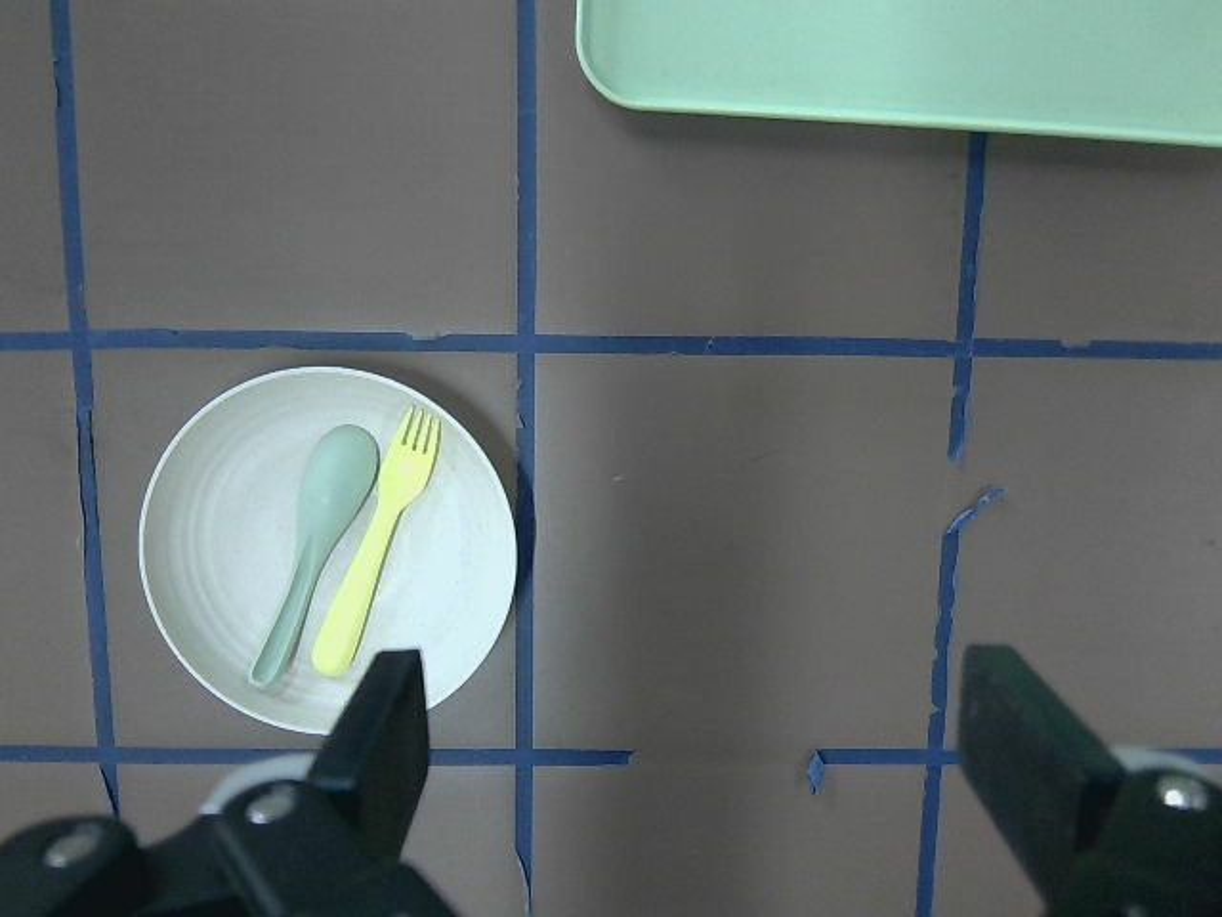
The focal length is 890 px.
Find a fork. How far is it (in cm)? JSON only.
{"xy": [377, 543], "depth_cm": 48.4}
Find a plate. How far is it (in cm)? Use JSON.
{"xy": [212, 556], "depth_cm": 49.2}
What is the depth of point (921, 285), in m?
0.479
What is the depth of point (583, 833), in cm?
52.1
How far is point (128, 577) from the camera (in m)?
0.494
